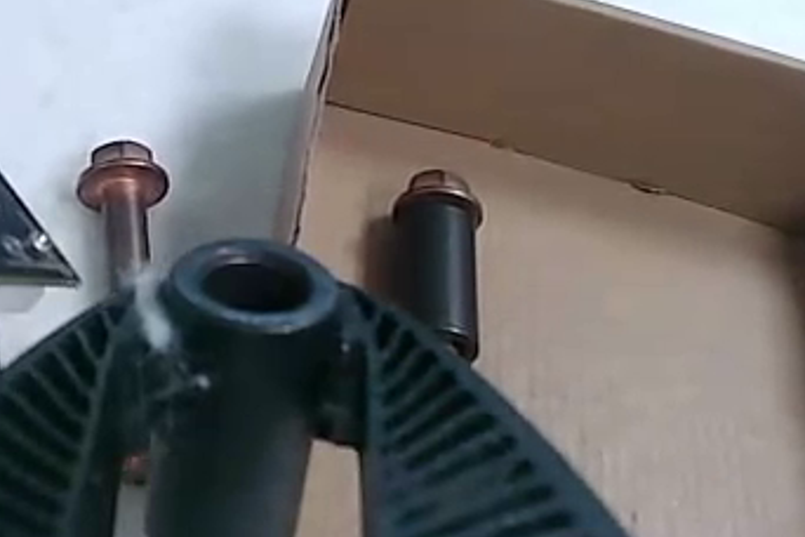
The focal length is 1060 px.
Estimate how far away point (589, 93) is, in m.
0.329
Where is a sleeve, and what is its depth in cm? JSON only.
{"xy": [236, 410], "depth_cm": 12.1}
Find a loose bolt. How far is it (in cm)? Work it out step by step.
Location: (125, 203)
Opposite edges: (108, 145), (148, 261)
Apparent span = √((148 - 108)² + (261 - 145)²) = 123 px
Actual span ≈ 3.4 cm
Depth = focal length · actual span / apparent span = 1060 · 3.4 / 123 = 29.3 cm
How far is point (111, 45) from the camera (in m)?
0.344
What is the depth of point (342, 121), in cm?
34.4
